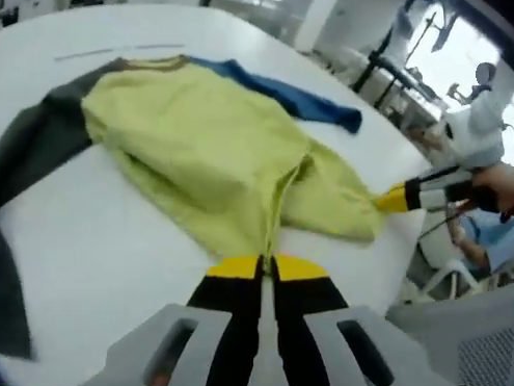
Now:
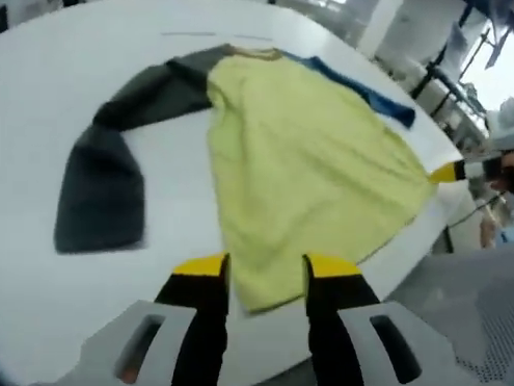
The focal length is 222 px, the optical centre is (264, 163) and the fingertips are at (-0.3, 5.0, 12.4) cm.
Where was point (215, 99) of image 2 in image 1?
[96, 133]
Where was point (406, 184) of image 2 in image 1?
[345, 215]
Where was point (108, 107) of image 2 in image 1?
out of view
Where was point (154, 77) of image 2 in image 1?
[24, 126]
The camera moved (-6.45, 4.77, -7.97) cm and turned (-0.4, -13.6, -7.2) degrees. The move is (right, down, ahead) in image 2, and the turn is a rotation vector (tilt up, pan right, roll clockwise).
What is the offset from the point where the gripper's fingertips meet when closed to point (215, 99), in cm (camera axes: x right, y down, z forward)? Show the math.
In image 1: (96, 133)
Lens distortion: too large to triangulate
Depth ≈ 27.4 cm
Right of the camera ≈ -6.4 cm
Down from the camera ≈ -8.3 cm
From the fingertips = (right, down, depth) - fingertips = (-6.4, -8.3, 27.4) - (-0.3, 5.0, 12.4) = (-6.1, -13.3, 15.0) cm
Between the fingers? no
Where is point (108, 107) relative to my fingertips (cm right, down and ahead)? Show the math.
In image 1: out of view, so can't triangulate
Depth ≈ 19.5 cm
Right of the camera ≈ -17.3 cm
Down from the camera ≈ -6.2 cm
From the fingertips = (right, down, depth) - fingertips = (-17.3, -6.2, 19.5) - (-0.3, 5.0, 12.4) = (-17.0, -11.2, 7.1) cm
Between the fingers? no
